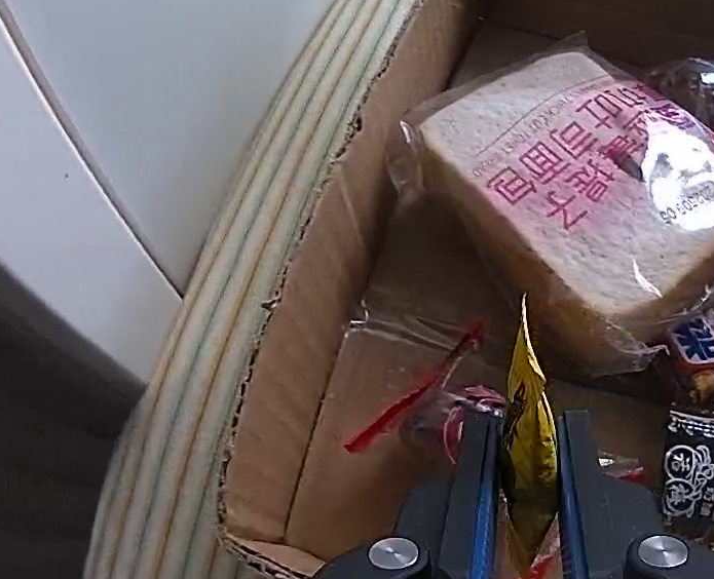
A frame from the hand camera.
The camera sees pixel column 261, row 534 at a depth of 0.168 m.
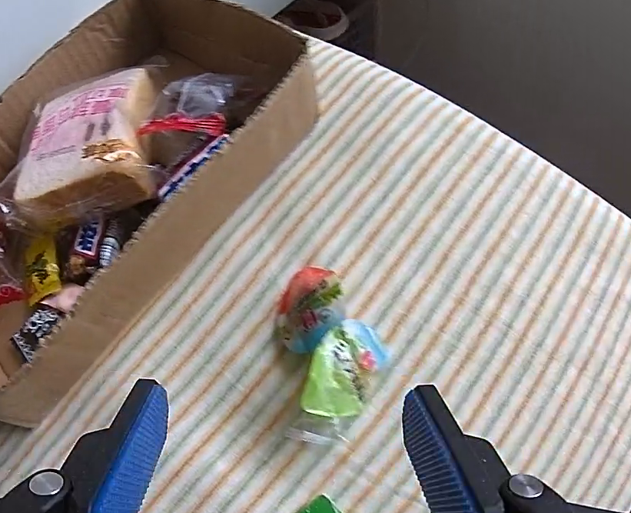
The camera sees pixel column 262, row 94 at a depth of 0.283 m.
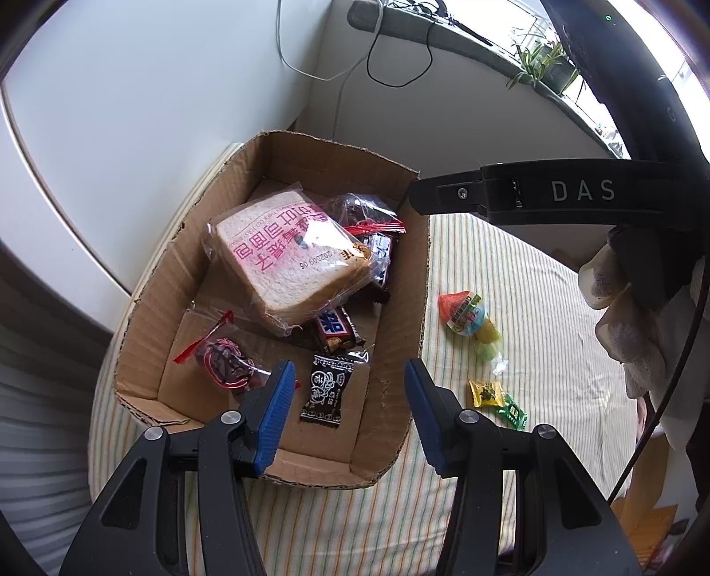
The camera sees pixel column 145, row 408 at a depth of 0.119 m.
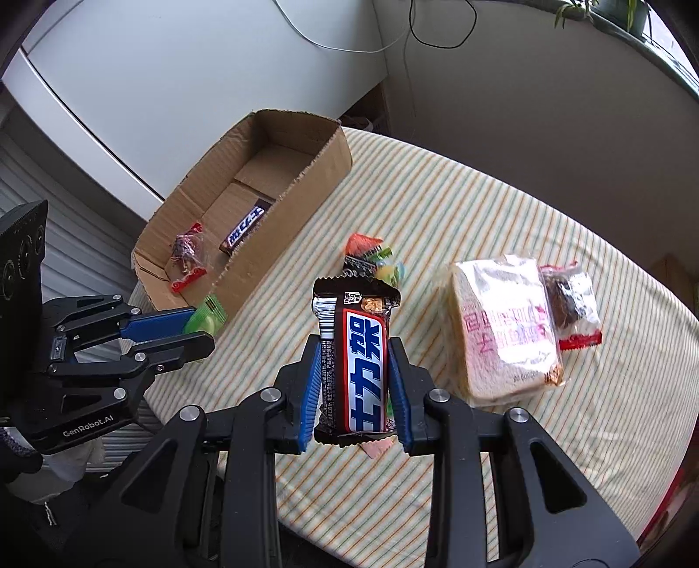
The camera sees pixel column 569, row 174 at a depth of 0.462 m.
